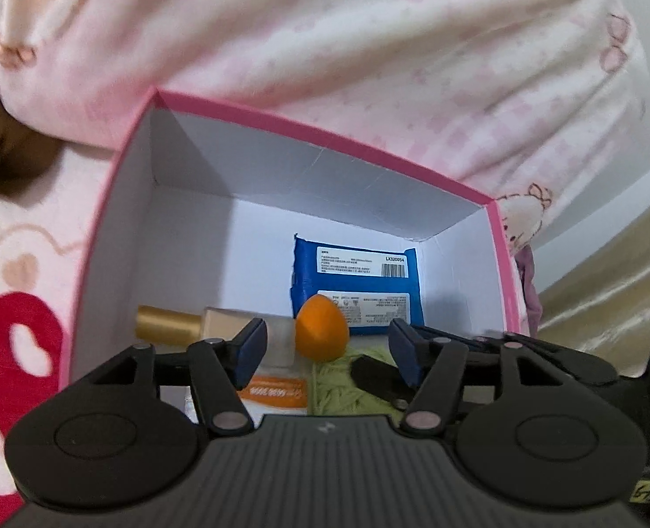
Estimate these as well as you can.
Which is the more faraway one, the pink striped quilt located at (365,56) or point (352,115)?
Point (352,115)
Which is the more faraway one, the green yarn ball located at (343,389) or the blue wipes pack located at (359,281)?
The blue wipes pack
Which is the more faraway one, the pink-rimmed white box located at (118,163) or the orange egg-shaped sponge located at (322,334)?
The orange egg-shaped sponge
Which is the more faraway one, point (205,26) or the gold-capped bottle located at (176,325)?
The gold-capped bottle located at (176,325)
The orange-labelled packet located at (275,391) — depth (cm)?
21.0 cm
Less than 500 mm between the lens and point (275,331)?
Yes
